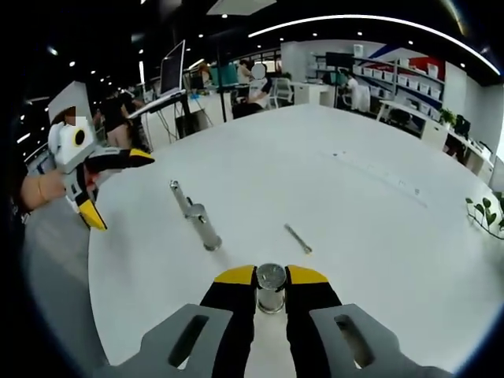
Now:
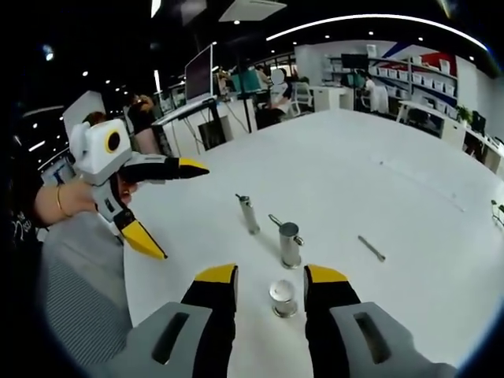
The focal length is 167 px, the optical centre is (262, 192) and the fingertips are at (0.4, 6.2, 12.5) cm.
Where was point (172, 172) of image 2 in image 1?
[126, 161]
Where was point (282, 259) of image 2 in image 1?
[203, 242]
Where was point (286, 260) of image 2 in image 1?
[205, 242]
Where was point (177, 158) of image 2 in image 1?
[130, 150]
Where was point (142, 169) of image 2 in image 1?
[103, 160]
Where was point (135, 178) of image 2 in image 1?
[99, 167]
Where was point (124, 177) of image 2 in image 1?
[89, 167]
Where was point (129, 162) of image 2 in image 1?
[93, 154]
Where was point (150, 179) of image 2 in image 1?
[109, 168]
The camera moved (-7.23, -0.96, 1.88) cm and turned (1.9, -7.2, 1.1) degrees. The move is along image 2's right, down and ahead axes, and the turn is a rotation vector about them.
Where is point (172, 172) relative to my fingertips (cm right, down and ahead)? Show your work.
Same point in image 1: (126, 161)
Lens distortion: too large to triangulate
Depth by eye ~ 21.3 cm
Right of the camera ~ -12.7 cm
Down from the camera ~ -2.9 cm
From the fingertips = (right, down, depth) - fingertips = (-12.7, -2.9, 21.3) - (0.4, 6.2, 12.5) = (-13.1, -9.1, 8.8) cm
Would closing now pinch that exact spot? no
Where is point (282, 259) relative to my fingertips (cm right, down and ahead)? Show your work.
Same point in image 1: (203, 242)
Lens distortion: too large to triangulate
Depth by eye ~ 19.0 cm
Right of the camera ~ 2.4 cm
Down from the camera ~ 8.1 cm
From the fingertips = (right, down, depth) - fingertips = (2.4, 8.1, 19.0) - (0.4, 6.2, 12.5) = (2.0, 1.9, 6.5) cm
Would closing now pinch that exact spot? no
